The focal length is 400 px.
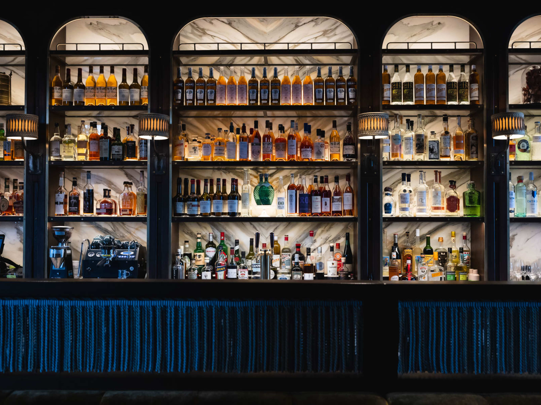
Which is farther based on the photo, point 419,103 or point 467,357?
point 419,103

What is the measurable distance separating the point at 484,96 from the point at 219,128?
1.86 m

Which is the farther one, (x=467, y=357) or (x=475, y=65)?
(x=475, y=65)

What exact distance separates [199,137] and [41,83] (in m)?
1.13

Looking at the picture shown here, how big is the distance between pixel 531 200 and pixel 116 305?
284 centimetres

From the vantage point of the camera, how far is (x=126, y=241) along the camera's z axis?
120 inches

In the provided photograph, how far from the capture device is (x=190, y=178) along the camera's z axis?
3.08 meters

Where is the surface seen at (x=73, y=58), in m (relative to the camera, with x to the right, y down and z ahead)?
(-1.47, -1.08, 2.97)

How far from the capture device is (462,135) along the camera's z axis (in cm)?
281

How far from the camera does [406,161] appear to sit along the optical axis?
274 centimetres

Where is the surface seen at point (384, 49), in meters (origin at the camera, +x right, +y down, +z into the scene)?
(0.78, -1.05, 2.72)

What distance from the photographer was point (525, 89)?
113 inches

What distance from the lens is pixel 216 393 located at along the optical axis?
116 cm

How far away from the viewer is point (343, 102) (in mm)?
2783

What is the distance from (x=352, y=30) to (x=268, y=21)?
0.75 m

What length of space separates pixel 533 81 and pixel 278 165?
1.92 metres

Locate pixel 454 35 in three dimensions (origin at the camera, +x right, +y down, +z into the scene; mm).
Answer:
(1421, -1292, 3080)

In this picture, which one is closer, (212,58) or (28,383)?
(28,383)

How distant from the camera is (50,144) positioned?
281cm

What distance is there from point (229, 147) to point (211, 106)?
305mm

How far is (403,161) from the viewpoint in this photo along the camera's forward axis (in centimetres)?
274
